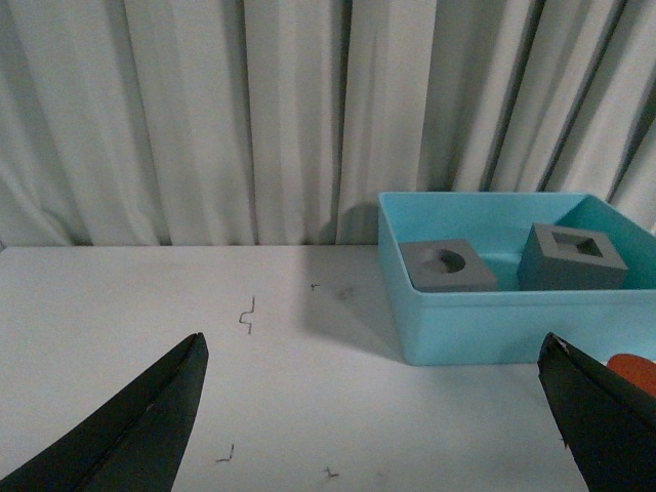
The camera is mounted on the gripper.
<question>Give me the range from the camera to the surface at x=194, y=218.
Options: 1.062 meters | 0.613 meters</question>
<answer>0.613 meters</answer>
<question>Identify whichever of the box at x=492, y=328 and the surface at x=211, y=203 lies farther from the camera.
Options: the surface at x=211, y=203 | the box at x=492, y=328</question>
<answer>the surface at x=211, y=203</answer>
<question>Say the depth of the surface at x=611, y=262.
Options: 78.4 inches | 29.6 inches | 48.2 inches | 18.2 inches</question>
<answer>18.2 inches</answer>
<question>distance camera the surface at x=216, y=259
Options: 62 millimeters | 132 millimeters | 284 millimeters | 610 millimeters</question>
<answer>610 millimeters</answer>
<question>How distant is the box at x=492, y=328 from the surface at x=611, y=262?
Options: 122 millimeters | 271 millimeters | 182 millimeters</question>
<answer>182 millimeters</answer>
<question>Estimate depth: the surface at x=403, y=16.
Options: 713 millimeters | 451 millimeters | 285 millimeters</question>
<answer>451 millimeters</answer>
